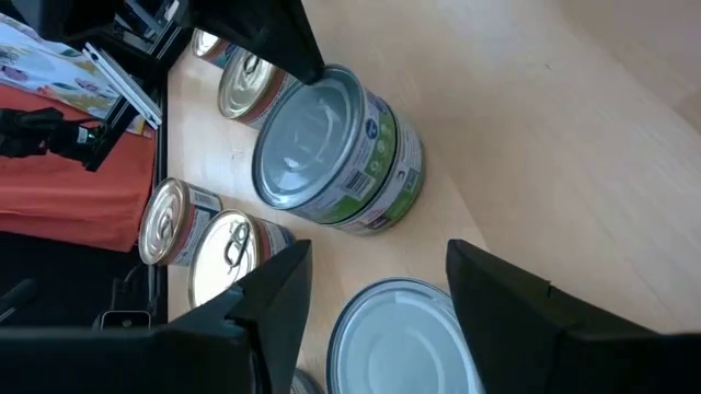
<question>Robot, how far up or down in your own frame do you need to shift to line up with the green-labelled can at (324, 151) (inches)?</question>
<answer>0.5 inches up.</answer>
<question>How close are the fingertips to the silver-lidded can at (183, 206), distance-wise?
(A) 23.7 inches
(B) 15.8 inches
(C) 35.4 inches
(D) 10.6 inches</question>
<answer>D</answer>
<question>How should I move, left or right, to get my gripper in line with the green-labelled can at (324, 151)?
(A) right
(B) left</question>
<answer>B</answer>
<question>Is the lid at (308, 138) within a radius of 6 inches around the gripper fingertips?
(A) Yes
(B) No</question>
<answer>A</answer>
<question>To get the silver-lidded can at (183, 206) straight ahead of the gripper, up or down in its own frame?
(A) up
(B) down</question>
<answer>B</answer>
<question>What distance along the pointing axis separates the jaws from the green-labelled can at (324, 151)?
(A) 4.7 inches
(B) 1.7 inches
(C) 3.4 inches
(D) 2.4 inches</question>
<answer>C</answer>
